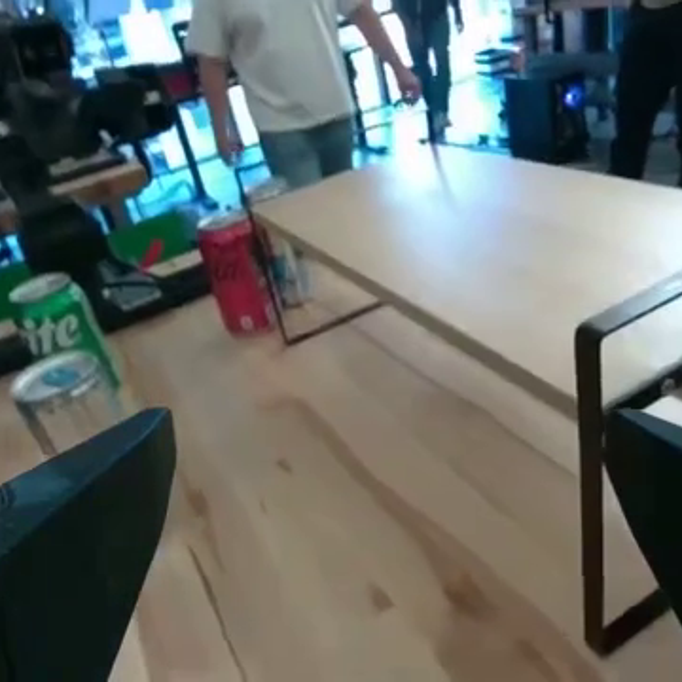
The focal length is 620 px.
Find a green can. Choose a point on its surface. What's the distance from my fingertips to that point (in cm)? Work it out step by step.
Where the fingertips would meet: pixel (409, 442), depth: about 10.9 cm
Green can: pixel (57, 324), depth: about 54.2 cm
Forward = object depth - fingertip depth = 54.2 - 10.9 = 43.3 cm
Right of the fingertips: about -26.8 cm
Down from the fingertips: about -3.0 cm
Total distance = sqrt(forward^2 + right^2 + down^2) = sqrt(43.3^2 + (-26.8)^2 + (-3.0)^2) = 51.0 cm
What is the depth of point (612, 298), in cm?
28.4
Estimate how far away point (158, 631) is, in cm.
35.6
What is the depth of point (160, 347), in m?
0.682
